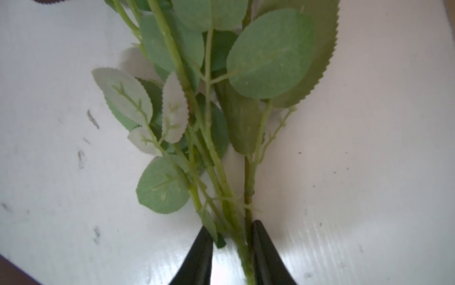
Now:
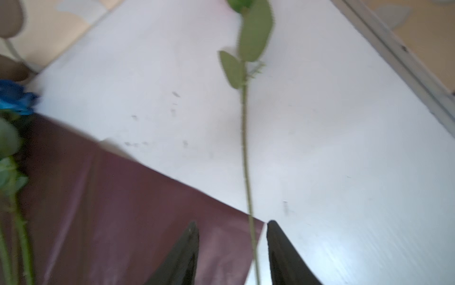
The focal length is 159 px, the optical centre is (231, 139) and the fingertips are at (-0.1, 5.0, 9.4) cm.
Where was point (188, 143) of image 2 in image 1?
[104, 235]
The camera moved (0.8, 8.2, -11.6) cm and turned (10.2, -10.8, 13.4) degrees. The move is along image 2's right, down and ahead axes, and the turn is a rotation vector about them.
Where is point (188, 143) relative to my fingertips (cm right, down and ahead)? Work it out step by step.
In image 1: (104, 235)
Lens distortion: small
Corrected for the turn = (104, 235) rotated by (-10.2, 10.8, -13.4) degrees = (161, 289)
Parallax in y = 289 - 143 = 146 px
Pixels from centre = 289 - 139 = 150 px
Depth = (focal length * move down - pixels from centre * move ahead) / parallax = (159 * 8.2 - 150 * (-11.6)) / 146 = (1303.8 - (-1740)) / 146 = 3043.8 / 146 = 20.8 cm
Right of the camera = (x - centre x) * depth / focal length = (188 - 231) * 20.8 / 159 = -5.6 cm
Down from the camera = (y - centre y) * depth / focal length = (143 - 139) * 20.8 / 159 = 0.5 cm
From the fingertips = (right, down, depth) - fingertips = (-5.6, 0.5, 20.8) - (-0.1, 5.0, 9.4) = (-5.5, -4.5, 11.4) cm
Between the fingers? no
